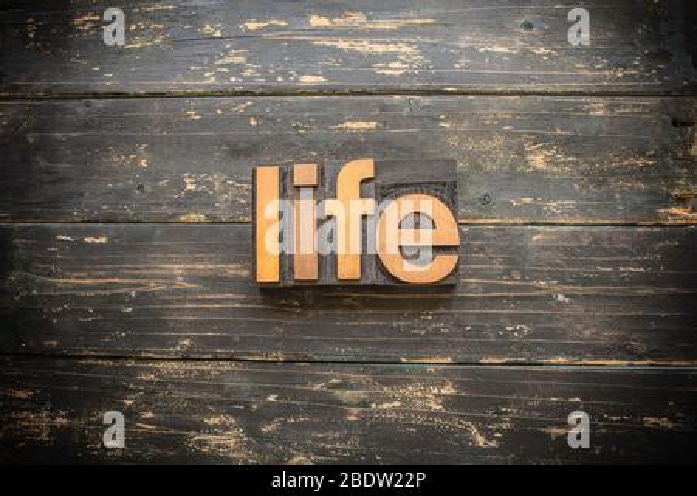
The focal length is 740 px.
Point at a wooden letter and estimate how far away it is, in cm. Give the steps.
Pixel: (350, 216)
Endpoints: (344, 278), (355, 160)
Size in pixels = sqrt((355 - 344)^2 + (278 - 160)^2) = 119 px
Physical size: about 4.8 cm
Distance from the camera = focal length * physical size / size in pixels = 740 * 4.8 / 119 = 29.8 cm
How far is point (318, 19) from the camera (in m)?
0.318
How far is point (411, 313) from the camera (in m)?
0.310
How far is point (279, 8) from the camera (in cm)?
31.9
